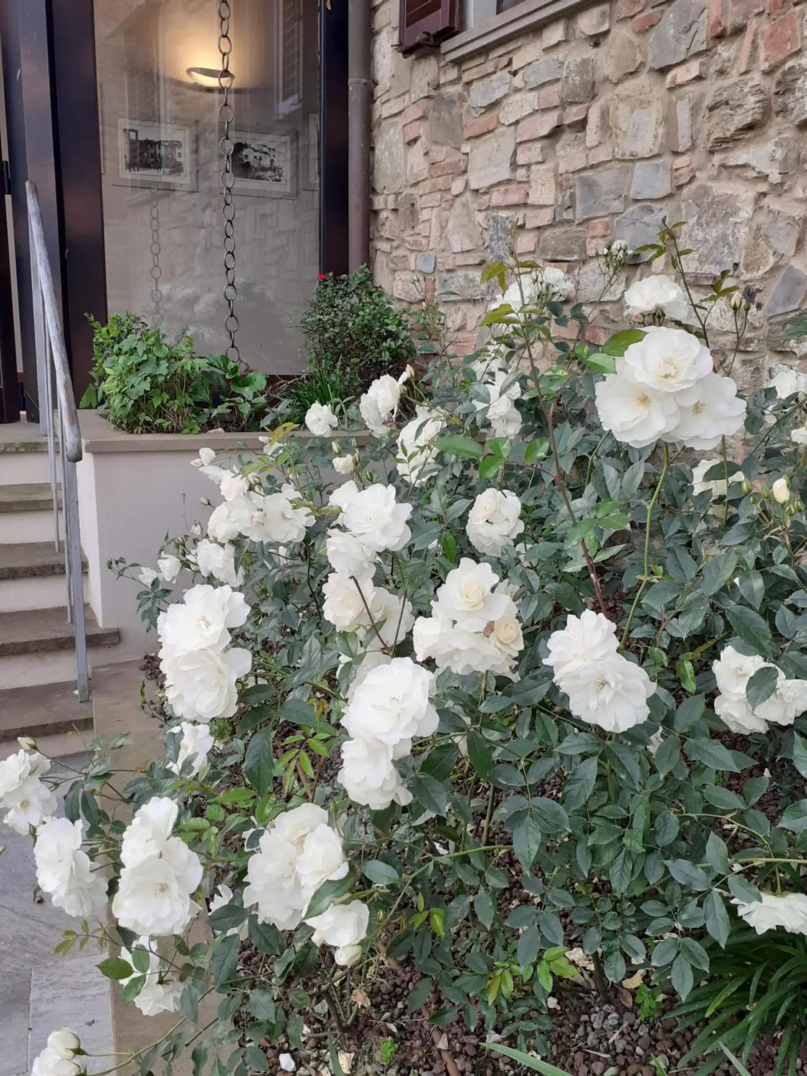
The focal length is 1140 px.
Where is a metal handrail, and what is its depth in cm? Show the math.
Pixel: (64, 421)
Endpoints: (29, 180), (85, 701)
Apparent size = √((85 - 29)² + (701 - 180)²) = 524 px
Real size ≈ 130.5 cm
Depth = focal length · real size / apparent size = 1140 · 130.5 / 524 = 283.9 cm
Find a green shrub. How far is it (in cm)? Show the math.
Pixel: (169, 382)
Endpoints: (94, 360), (266, 410)
Apparent size = √((266 - 94)² + (410 - 360)²) = 179 px
Real size ≈ 50.0 cm
Depth = focal length · real size / apparent size = 1140 · 50.0 / 179 = 318.4 cm
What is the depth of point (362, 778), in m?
1.472
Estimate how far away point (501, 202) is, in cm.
311.9
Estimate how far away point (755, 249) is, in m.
2.416
